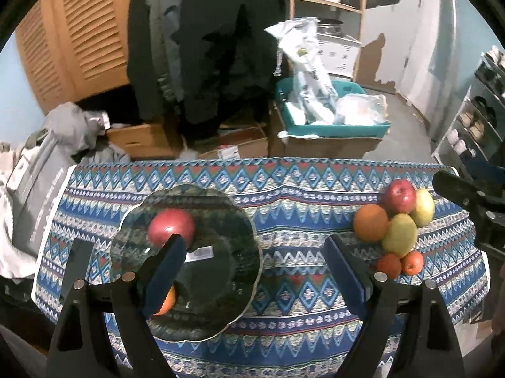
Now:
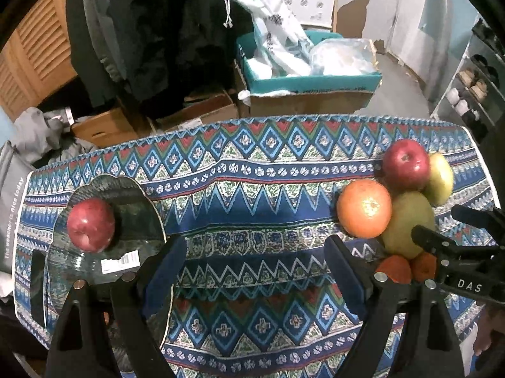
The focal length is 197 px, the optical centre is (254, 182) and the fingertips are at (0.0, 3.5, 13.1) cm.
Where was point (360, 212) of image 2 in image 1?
[368, 225]
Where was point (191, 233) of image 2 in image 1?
[260, 232]
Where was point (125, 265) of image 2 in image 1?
[198, 257]
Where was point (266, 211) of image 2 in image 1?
[310, 221]
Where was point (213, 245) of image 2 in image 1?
[280, 239]
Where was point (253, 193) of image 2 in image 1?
[302, 208]
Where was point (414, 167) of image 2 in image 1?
[404, 198]
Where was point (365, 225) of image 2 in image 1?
[370, 233]
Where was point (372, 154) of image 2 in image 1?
[377, 189]
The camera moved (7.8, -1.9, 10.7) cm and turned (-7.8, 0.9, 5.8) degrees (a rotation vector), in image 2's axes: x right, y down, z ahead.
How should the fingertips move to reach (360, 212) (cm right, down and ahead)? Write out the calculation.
Match in image 1: (368, 225)
Lens distortion: too large to triangulate
Estimated depth ≈ 16.7 cm
Right of the camera ≈ 10.2 cm
Down from the camera ≈ 2.9 cm
Offset = (right, down, depth) − fingertips = (10.2, 2.9, 16.7) − (0.0, 3.5, 13.1) = (10.2, -0.6, 3.6) cm
Between the fingers? no
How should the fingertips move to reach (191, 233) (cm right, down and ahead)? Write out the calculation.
Match in image 1: (260, 232)
Lens distortion: too large to triangulate
Estimated depth ≈ 19.8 cm
Right of the camera ≈ -6.6 cm
Down from the camera ≈ 5.5 cm
Offset = (right, down, depth) − fingertips = (-6.6, 5.5, 19.8) − (0.0, 3.5, 13.1) = (-6.6, 2.0, 6.7) cm
Between the fingers? no
